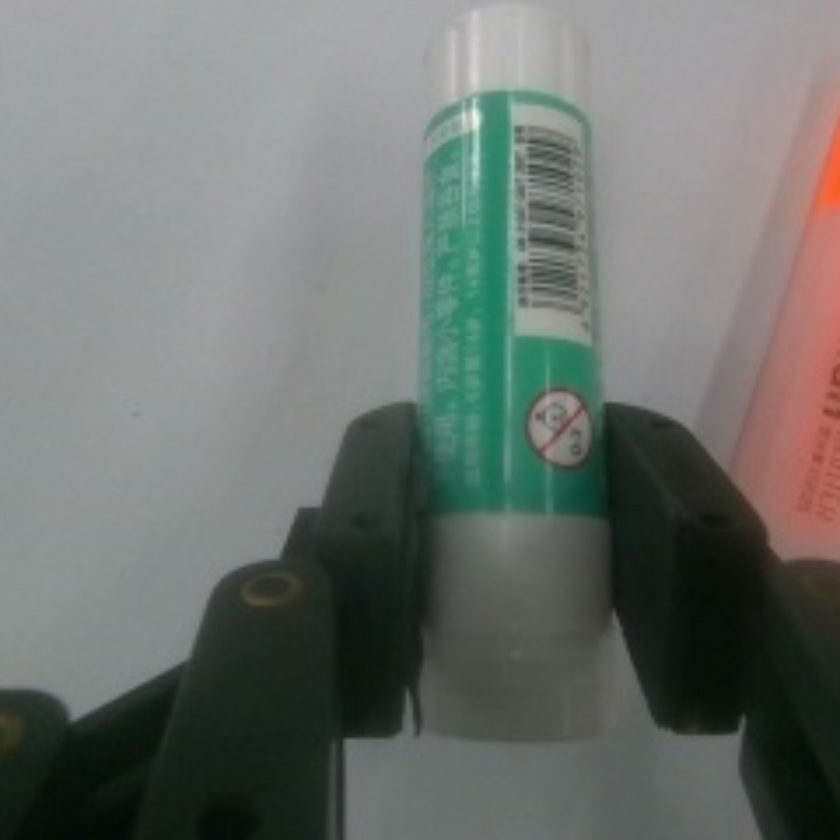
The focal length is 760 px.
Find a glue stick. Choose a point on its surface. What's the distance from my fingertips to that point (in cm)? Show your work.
Where the fingertips would meet: at (502, 471), depth ≈ 11.4 cm
Glue stick: at (516, 621), depth ≈ 8.7 cm
Ahead = object depth - fingertip depth = 8.7 - 11.4 = -2.7 cm
Right of the fingertips ≈ -0.1 cm
Down from the fingertips ≈ 1.5 cm
Straight-line distance = √(ahead² + right² + down²) = √((-2.7)² + (-0.1)² + 1.5²) = 3.1 cm
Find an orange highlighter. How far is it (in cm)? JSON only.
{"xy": [820, 432], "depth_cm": 13.0}
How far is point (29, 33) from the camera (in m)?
0.165
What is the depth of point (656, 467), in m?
0.085
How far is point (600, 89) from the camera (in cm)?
16.3
